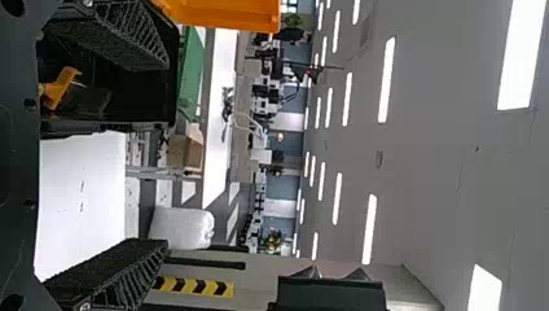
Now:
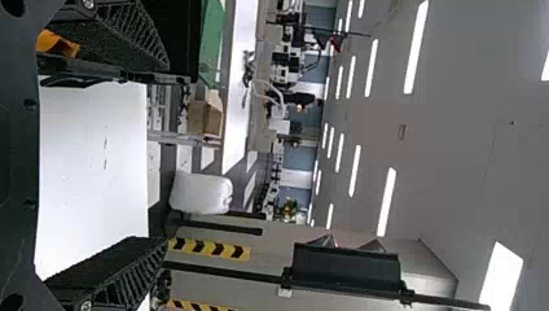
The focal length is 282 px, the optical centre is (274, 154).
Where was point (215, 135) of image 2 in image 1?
[196, 168]
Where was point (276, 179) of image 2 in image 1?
[259, 209]
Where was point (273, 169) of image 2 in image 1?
[256, 199]
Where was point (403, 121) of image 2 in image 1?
[379, 147]
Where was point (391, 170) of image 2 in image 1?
[372, 196]
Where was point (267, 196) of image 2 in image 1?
[250, 227]
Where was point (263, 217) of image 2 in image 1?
[246, 249]
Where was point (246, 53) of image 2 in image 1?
[225, 89]
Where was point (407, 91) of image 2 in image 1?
[381, 120]
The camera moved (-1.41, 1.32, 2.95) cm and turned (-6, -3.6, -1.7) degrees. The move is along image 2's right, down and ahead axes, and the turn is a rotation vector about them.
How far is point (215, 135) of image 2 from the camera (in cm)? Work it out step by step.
Same point in image 1: (196, 168)
Lens distortion: small
With the camera's turn undone = (196, 168) rotated by (6, 3.6, 1.7) degrees = (215, 136)
Parallax in y = 136 - 135 = 1 px, too small to triangulate
Estimated depth: about 323.9 cm
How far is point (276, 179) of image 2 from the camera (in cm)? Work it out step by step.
Same point in image 1: (259, 209)
Lens distortion: small
With the camera's turn undone = (259, 209) rotated by (6, 3.6, 1.7) degrees = (276, 179)
Parallax in x = 276 - 276 = 0 px, too small to triangulate
Estimated depth: about 991.4 cm
